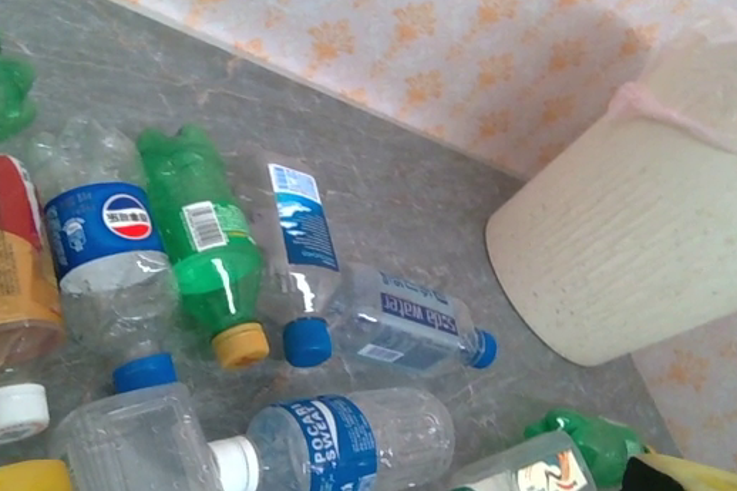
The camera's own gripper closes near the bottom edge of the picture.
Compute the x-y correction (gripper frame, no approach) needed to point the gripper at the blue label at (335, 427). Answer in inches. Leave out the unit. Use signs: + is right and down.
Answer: [-0.2, 5.0]
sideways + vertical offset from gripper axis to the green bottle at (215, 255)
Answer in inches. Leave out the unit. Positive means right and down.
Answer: [-2.9, 2.2]
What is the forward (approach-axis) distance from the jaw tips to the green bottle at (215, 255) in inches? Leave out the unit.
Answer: 8.8
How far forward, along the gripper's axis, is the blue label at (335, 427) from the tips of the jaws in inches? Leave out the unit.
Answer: 6.4
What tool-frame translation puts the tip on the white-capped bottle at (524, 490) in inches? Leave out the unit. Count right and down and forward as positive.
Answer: [4.7, 8.4, 8.0]
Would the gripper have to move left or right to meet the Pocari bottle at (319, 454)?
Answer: left
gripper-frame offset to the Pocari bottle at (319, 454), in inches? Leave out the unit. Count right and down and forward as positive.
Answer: [-0.5, 5.2, 5.8]
